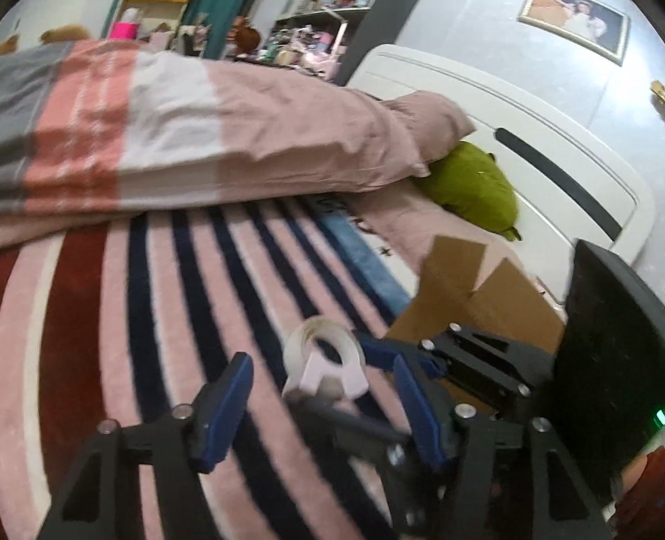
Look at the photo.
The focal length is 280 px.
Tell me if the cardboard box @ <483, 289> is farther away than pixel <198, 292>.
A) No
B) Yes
B) Yes
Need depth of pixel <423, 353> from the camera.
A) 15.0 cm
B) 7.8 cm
A) 15.0 cm
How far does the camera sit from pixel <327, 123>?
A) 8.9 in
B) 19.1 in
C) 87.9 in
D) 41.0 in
B) 19.1 in
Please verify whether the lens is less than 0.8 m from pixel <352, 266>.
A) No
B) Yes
B) Yes
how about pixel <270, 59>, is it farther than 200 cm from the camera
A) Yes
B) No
B) No
